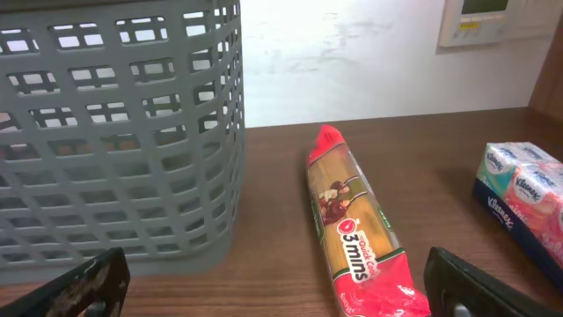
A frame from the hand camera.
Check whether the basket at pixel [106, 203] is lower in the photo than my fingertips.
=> no
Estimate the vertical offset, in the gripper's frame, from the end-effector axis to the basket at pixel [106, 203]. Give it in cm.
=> down by 6.0 cm
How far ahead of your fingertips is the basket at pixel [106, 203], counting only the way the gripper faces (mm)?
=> 123 mm
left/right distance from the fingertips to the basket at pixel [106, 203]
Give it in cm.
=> left by 14.2 cm
